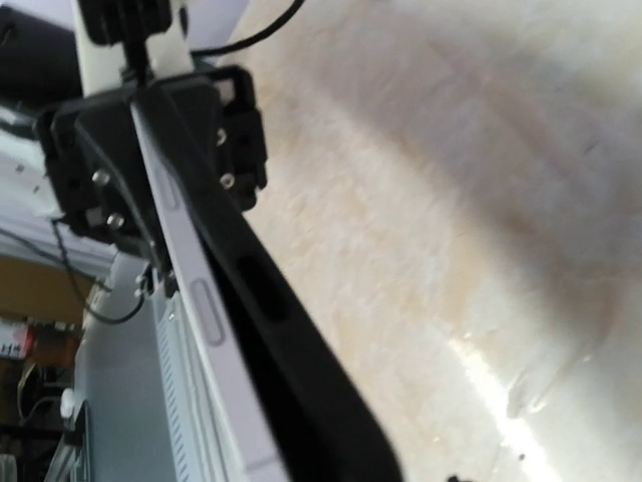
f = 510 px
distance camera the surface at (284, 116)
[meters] Its depth is about 0.458 m.
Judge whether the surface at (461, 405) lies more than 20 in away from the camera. No
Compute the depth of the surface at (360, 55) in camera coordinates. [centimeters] About 37.7 cm.
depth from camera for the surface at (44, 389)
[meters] The camera is 3.038 m from the surface at (44, 389).
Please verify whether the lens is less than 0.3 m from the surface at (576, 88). Yes
